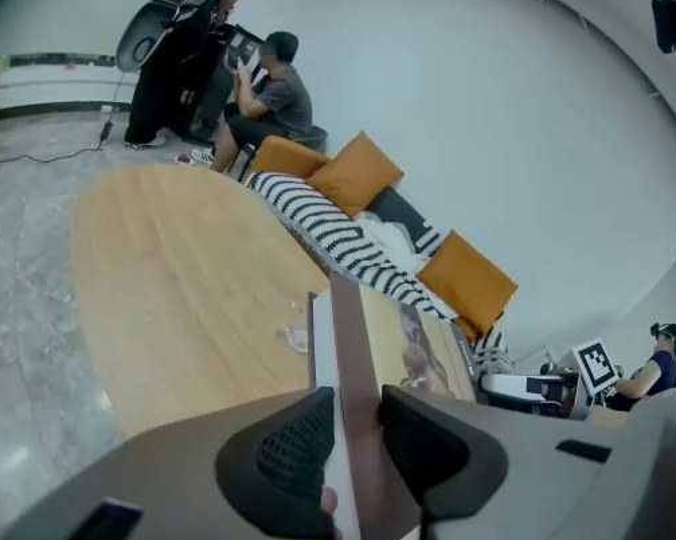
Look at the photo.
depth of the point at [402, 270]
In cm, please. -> I'd estimate 108.5cm.
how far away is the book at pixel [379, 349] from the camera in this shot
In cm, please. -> That's 12.1cm.
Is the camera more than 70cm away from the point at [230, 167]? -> Yes.
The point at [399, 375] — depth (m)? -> 0.119m.
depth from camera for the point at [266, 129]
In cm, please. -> Approximately 110.2cm.
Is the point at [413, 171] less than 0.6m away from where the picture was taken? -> No.
